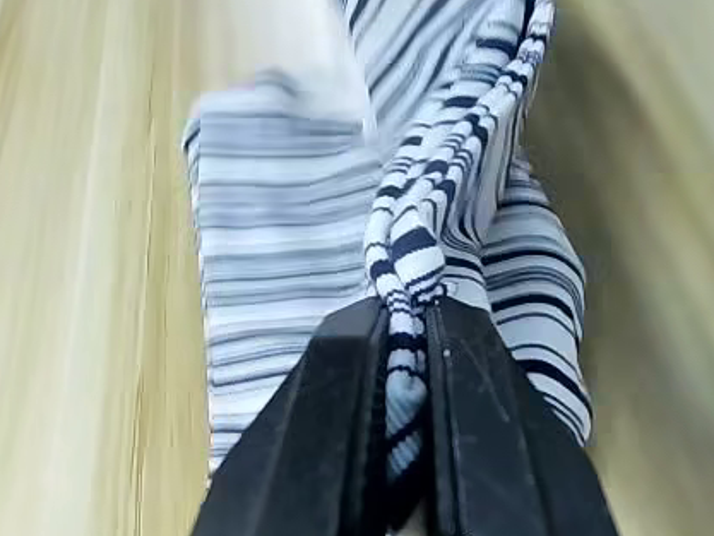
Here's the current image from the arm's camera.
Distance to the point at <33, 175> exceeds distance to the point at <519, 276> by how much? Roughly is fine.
Approx. 23cm.
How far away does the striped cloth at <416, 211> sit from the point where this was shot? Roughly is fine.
Approx. 10cm.
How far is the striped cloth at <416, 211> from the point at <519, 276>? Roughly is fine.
Approx. 5cm.
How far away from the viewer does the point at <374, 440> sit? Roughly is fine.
Approx. 6cm.
